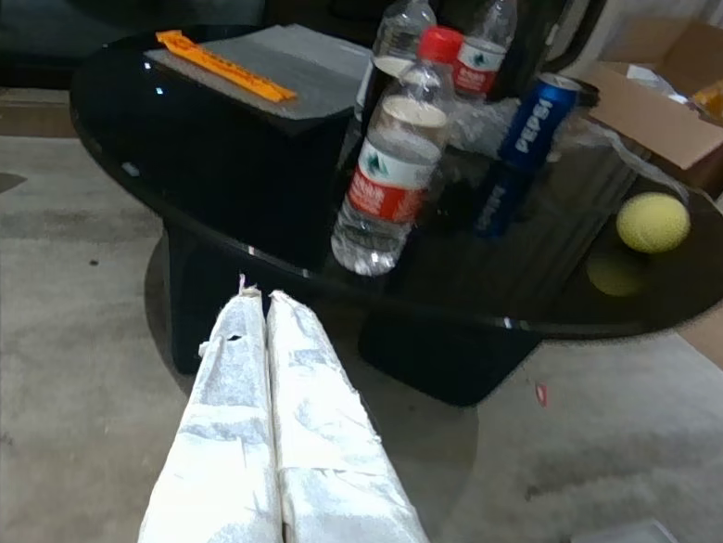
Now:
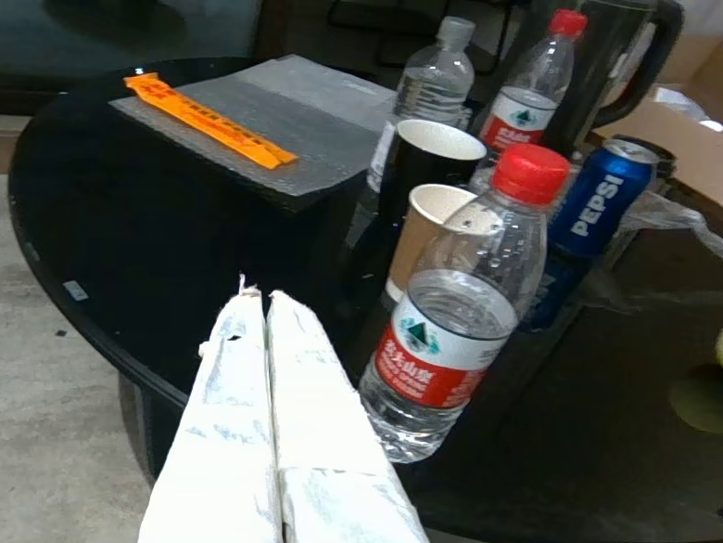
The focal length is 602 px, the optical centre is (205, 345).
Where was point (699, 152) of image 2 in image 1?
[662, 120]
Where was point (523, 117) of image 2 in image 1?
[478, 59]
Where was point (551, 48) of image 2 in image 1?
[498, 3]
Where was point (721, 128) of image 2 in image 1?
[685, 100]
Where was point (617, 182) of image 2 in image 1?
[548, 105]
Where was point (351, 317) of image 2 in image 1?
[336, 197]
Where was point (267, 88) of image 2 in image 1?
[273, 47]
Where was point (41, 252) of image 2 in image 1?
[102, 145]
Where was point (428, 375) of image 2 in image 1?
[382, 192]
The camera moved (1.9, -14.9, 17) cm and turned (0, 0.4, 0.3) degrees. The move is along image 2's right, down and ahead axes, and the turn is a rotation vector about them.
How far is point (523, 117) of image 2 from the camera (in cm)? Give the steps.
Same point in image 1: (478, 59)
Lens distortion: small
Without the rotation = (478, 59) rotated by (0, -0.4, -0.3) degrees = (471, 58)
Parallax in y = 58 - 117 = -59 px
Pixels from centre = 58 - 345 = -287 px
Depth = (focal length * move down - pixels from centre * move ahead) / parallax = (602 * (-14.9) - (-287) * 17) / (-59) = (-8969.8 - (-4879)) / (-59) = -4090.8 / (-59) = 69.3 cm
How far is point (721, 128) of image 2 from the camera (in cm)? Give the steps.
Same point in image 1: (685, 100)
Lens distortion: too large to triangulate
Depth: about 161.7 cm
